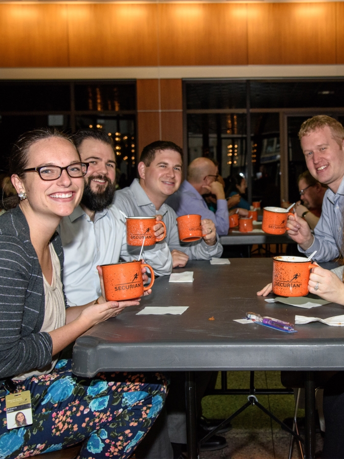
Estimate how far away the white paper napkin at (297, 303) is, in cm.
163.0
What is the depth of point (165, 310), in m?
1.505
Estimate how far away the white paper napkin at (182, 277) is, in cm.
206.2
